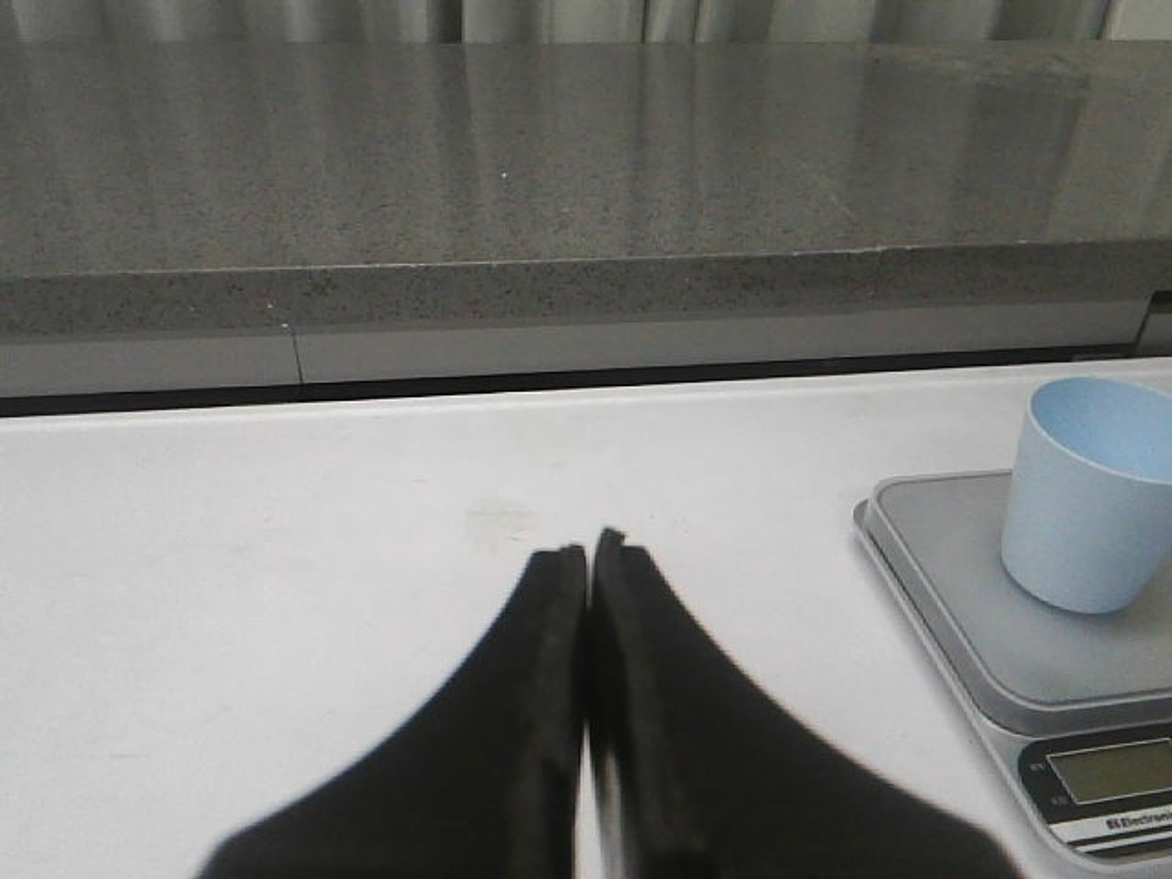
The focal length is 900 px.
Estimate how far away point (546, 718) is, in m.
0.079
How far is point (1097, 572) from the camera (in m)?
0.371
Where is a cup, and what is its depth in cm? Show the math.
Location: (1088, 513)
Edge pixels: (1086, 378), (1086, 612)
Apparent size = 612 - 378 = 234 px
Real size ≈ 10.0 cm
Depth = focal length × real size / apparent size = 900 × 10.0 / 234 = 38.5 cm
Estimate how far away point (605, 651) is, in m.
0.103
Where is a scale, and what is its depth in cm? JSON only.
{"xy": [1064, 694], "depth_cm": 35.5}
